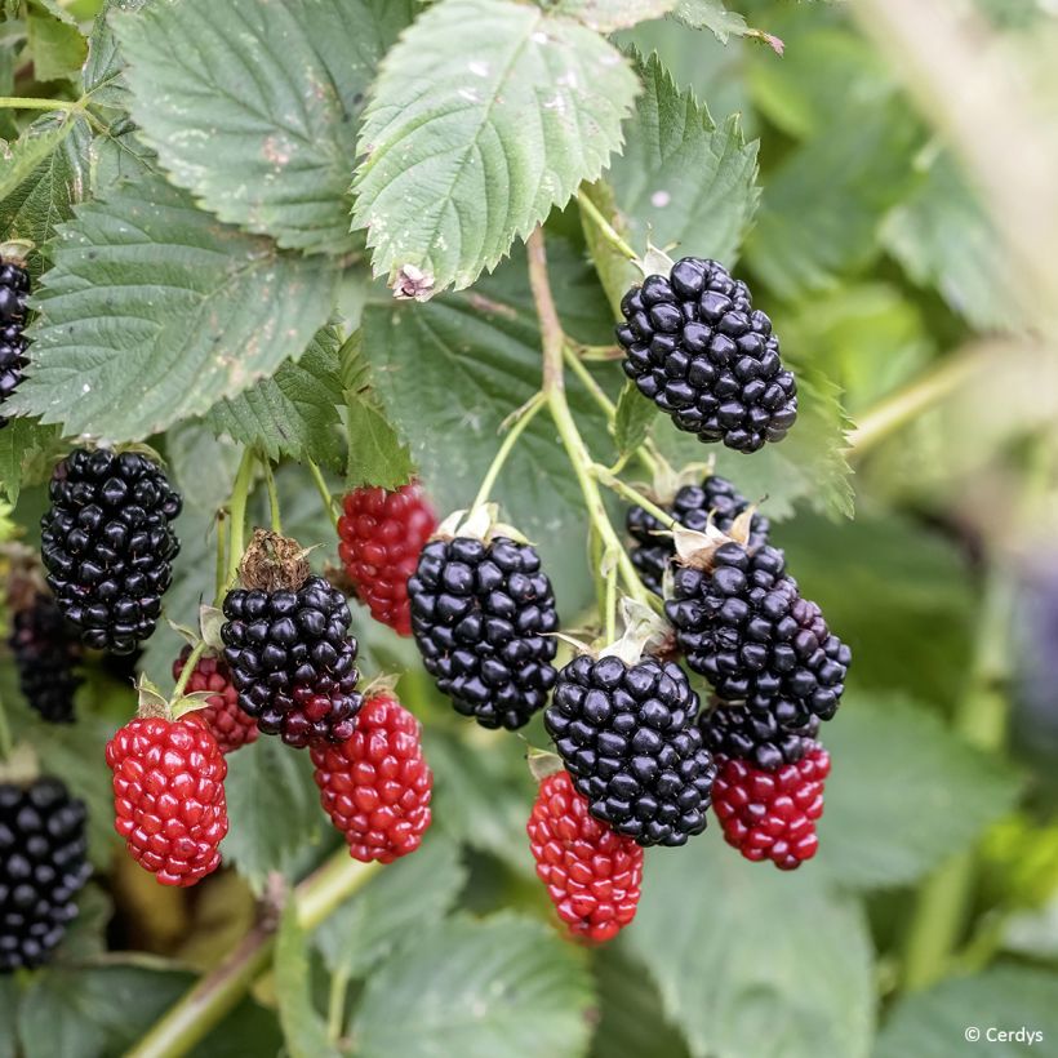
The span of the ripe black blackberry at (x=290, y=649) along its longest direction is 0.03 metres.
